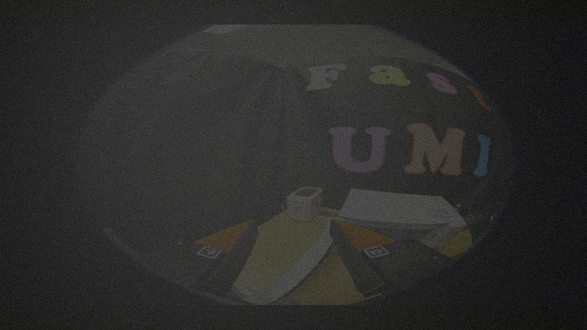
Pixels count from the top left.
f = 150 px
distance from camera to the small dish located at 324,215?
About 71.6 cm
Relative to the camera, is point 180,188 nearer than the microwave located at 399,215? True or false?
False
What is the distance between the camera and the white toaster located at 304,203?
About 62.6 cm
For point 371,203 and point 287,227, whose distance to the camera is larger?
Point 287,227
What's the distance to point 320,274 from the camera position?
About 31.5 cm
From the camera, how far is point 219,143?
About 61.4 cm
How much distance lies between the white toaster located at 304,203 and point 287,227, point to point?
About 15.0 cm
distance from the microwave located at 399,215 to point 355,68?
About 82.2 cm
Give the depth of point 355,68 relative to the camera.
About 57.8 cm
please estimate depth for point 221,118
About 60.0 cm
